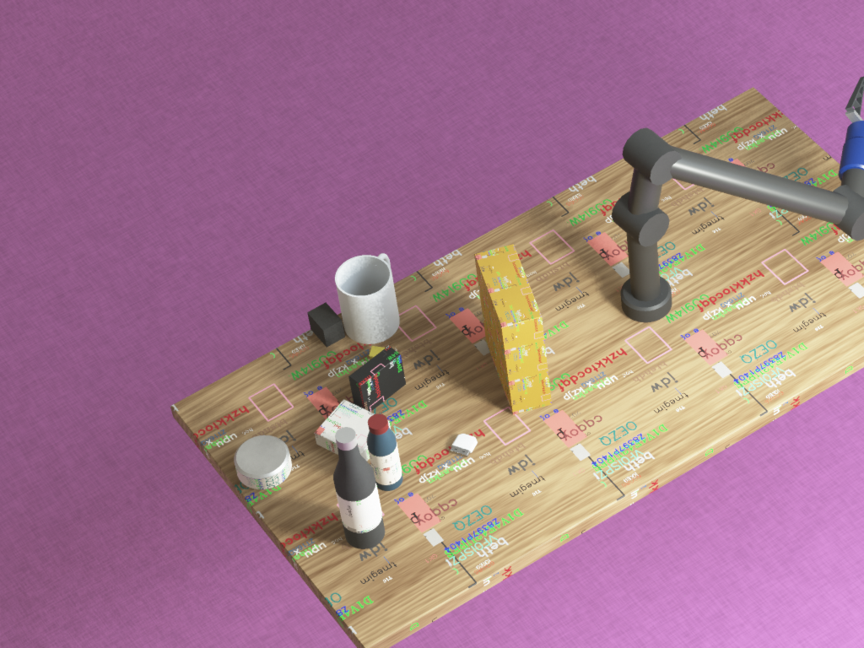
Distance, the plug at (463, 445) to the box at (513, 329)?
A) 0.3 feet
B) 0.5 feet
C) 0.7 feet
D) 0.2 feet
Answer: C)
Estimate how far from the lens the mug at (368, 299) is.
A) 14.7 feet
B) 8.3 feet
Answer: A)
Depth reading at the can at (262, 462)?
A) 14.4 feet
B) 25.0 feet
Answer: A)
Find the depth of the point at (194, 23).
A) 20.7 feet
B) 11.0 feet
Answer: A)
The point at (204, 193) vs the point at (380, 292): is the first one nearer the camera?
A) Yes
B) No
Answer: B)
